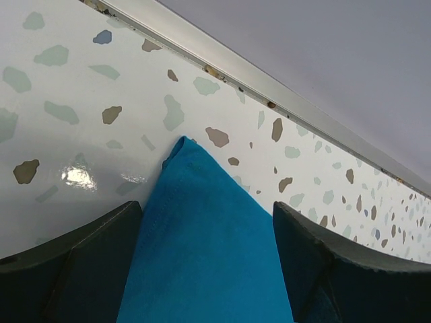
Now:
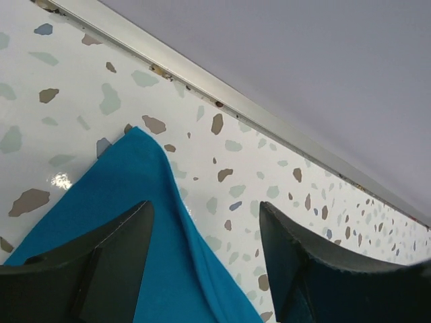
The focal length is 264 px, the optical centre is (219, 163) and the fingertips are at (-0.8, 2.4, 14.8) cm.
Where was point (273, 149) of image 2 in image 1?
[328, 152]
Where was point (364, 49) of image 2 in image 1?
out of view
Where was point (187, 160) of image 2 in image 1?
[250, 173]
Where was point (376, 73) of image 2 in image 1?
out of view
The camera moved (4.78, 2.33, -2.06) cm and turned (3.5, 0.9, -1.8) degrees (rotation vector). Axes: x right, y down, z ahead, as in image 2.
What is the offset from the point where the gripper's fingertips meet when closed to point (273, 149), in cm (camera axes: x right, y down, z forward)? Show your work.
Match in image 1: (328, 152)
Lens distortion: small
With the camera's turn undone = (328, 152) rotated by (-3.5, -0.9, 1.8) degrees = (323, 171)
Disparity in x = 323 - 273 = 50 px
Pixels from centre = 323 - 219 = 104 px
Depth = (focal length * move right - pixels from centre * move ahead) / disparity = (264 * 4.78 - 104 * (-2.06)) / 50 = (1261.92 - (-214.24)) / 50 = 1476.16 / 50 = 29.5 cm
Right of the camera = (x - centre x) * depth / focal length = (273 - 219) * 29.5 / 264 = 6.0 cm
Down from the camera = (y - centre y) * depth / focal length = (149 - 163) * 29.5 / 264 = -1.6 cm
Offset = (right, down, depth) - fingertips = (6.0, -1.6, 29.5) - (-0.8, 2.4, 14.8) = (6.8, -4.0, 14.7) cm
Between the fingers? no
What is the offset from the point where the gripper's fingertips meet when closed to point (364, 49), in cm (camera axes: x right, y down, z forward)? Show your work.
Match in image 1: out of view, so can't triangulate
Depth by eye ~ 18.0 cm
Right of the camera ~ 10.0 cm
Down from the camera ~ -7.9 cm
Offset = (right, down, depth) - fingertips = (10.0, -7.9, 18.0) - (-0.8, 2.4, 14.8) = (10.8, -10.3, 3.2) cm
Between the fingers? no
